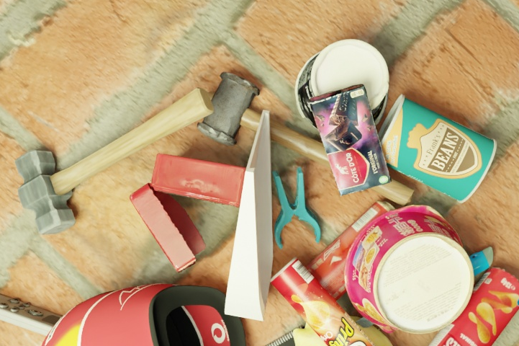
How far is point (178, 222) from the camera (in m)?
0.838
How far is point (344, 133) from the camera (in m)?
0.873
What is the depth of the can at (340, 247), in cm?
95.4
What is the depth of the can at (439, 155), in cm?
93.0
